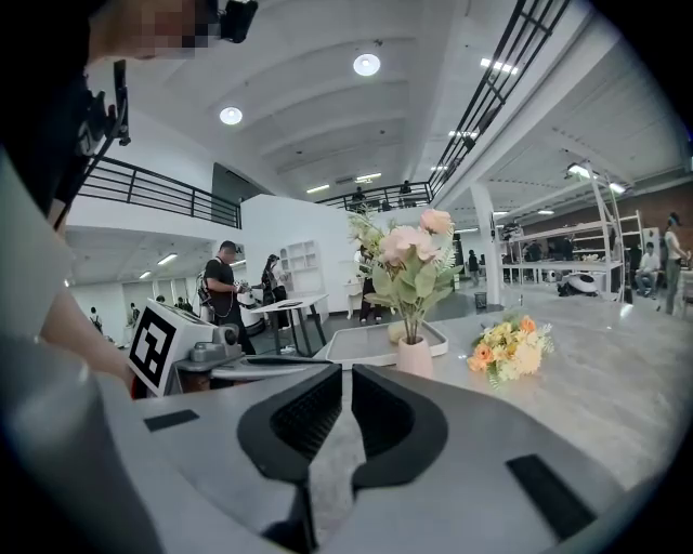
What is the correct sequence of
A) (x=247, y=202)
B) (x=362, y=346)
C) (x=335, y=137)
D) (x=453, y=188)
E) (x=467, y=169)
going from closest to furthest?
(x=362, y=346), (x=467, y=169), (x=453, y=188), (x=247, y=202), (x=335, y=137)

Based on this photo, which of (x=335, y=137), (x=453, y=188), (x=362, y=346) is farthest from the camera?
(x=335, y=137)

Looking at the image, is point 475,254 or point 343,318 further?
point 475,254

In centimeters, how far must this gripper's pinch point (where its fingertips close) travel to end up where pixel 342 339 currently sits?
45.2

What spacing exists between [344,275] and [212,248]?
11.343ft

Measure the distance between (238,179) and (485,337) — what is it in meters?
7.10

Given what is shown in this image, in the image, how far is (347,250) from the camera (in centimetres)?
363.3

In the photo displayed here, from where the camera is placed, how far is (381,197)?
528.8 cm

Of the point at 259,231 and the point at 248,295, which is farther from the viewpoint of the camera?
the point at 259,231

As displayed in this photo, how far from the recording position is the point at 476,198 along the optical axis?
2.41m

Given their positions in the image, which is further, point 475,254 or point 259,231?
point 475,254

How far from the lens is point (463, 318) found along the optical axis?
54.3 centimetres

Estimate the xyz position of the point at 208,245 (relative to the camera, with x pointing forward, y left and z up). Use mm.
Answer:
(3866, 4011, 1112)

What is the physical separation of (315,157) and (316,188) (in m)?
1.74

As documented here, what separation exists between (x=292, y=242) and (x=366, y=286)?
2192mm

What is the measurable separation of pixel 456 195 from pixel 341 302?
371.3 centimetres

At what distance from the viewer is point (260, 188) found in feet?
17.86

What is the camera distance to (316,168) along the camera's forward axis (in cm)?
615.4

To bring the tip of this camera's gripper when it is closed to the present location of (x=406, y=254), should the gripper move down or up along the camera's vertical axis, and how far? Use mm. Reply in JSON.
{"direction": "up", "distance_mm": 89}

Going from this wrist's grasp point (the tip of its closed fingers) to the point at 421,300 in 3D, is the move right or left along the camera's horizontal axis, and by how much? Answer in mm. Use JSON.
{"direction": "right", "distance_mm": 106}

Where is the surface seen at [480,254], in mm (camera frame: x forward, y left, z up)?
(6179, -6053, 1295)

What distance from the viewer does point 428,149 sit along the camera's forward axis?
5115 millimetres

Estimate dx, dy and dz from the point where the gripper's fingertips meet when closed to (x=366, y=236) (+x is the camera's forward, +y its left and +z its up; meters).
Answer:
(0.139, -0.038, 0.125)

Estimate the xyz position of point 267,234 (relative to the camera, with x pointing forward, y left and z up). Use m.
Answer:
(3.984, 2.075, 1.295)

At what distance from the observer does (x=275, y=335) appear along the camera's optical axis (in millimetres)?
1672

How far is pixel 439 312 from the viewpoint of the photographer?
2877 mm

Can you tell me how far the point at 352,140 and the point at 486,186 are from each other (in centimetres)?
505.4
